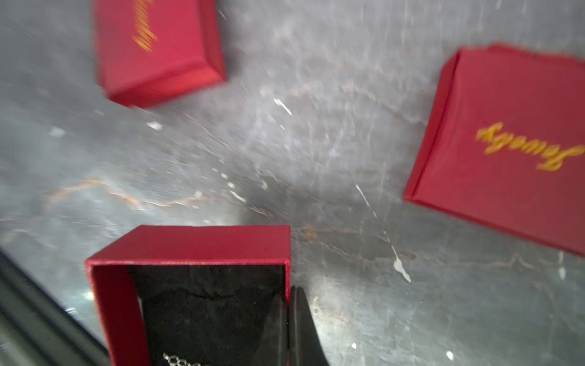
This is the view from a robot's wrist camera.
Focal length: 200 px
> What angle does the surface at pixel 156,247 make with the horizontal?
75 degrees
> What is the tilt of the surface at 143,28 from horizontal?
0 degrees
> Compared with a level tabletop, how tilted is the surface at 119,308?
85 degrees
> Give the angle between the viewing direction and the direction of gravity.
11 degrees
